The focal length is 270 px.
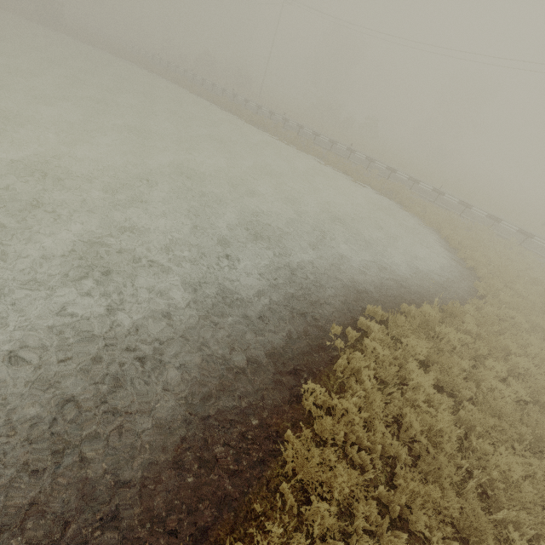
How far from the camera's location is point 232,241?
8.87m

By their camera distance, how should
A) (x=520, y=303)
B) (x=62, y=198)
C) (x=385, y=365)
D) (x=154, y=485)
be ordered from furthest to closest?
1. (x=520, y=303)
2. (x=62, y=198)
3. (x=385, y=365)
4. (x=154, y=485)

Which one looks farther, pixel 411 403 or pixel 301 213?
pixel 301 213

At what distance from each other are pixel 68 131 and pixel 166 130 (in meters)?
5.77

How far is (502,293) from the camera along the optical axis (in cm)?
1064

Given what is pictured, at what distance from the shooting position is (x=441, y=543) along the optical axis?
3863mm

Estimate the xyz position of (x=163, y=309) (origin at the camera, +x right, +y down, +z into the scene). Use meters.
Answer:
(-2.35, 0.79, 5.85)

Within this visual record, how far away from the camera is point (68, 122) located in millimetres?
13602

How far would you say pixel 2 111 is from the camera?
40.6 feet

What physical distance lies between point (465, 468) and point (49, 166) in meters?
14.3

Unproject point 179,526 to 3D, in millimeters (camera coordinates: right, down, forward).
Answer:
(-1120, 3054, 3273)

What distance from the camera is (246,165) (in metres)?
16.2

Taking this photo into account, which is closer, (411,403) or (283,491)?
(283,491)

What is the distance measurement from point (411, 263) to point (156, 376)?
10.7 metres

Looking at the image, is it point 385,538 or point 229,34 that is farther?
point 229,34

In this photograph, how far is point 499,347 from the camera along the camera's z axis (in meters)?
7.77

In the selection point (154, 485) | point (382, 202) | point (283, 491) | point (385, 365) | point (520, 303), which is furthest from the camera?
point (382, 202)

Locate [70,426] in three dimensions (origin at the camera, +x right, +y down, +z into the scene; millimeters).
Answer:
(-2802, 2130, 3775)

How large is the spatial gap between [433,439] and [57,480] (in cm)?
559

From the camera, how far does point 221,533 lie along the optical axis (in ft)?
10.9
